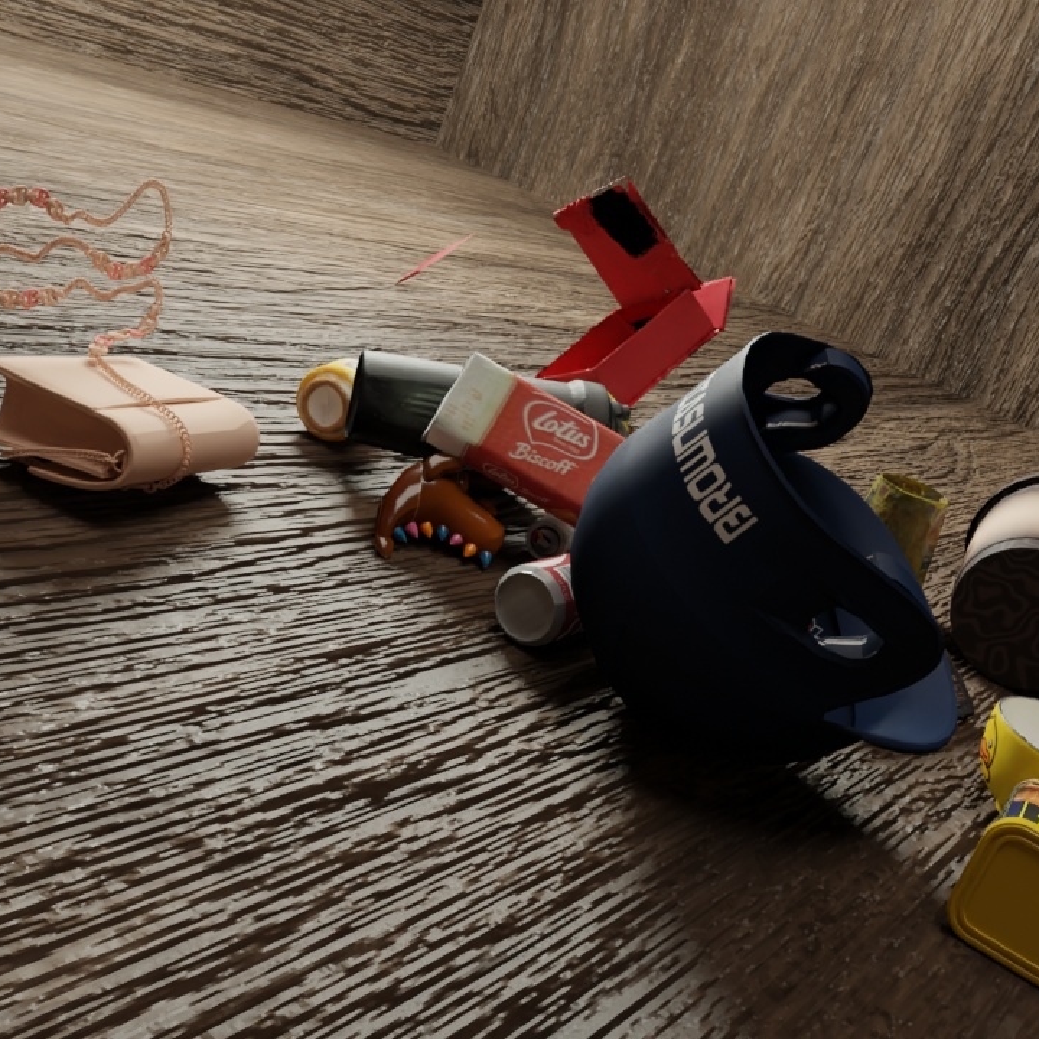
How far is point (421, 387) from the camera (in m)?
0.98
